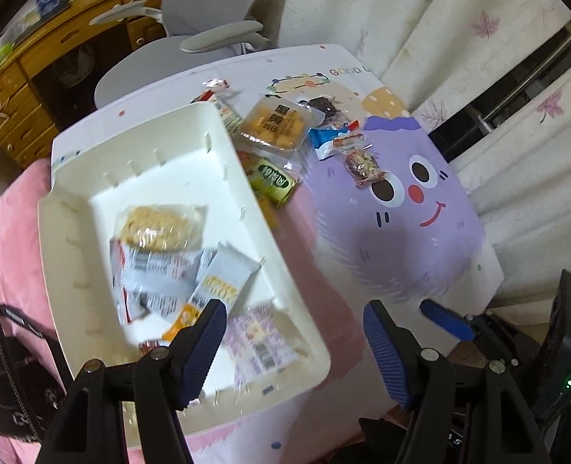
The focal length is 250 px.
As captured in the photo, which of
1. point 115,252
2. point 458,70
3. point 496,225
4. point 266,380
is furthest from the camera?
point 496,225

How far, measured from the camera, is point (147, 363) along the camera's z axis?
6.7 centimetres

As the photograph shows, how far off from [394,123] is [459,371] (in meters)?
0.459

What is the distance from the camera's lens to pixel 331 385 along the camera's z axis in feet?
0.866

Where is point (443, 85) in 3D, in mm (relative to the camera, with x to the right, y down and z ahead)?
(280, -265, 323)

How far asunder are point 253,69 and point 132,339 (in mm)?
479

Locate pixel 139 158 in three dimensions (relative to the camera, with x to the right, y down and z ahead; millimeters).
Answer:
(-190, -96, 275)

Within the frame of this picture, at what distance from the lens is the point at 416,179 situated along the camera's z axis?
37.9 centimetres

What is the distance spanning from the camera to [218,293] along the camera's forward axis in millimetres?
245

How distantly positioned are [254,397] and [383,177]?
347mm

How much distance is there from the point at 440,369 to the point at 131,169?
0.364 m

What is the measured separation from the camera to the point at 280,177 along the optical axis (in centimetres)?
31.5

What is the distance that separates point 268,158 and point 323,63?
1.010 feet

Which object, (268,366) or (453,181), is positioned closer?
(268,366)

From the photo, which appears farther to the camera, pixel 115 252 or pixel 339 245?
pixel 339 245

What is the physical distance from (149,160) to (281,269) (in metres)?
0.231

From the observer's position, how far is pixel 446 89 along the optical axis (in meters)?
0.324

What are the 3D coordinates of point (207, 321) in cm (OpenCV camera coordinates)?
(-3.3, 3.7, 9.6)

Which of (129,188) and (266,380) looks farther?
(129,188)

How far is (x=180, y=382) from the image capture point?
0.212 feet

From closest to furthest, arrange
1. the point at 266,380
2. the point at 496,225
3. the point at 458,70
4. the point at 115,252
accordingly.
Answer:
the point at 266,380 → the point at 115,252 → the point at 458,70 → the point at 496,225

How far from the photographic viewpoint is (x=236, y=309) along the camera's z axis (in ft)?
0.886

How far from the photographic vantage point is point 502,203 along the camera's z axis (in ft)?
1.157
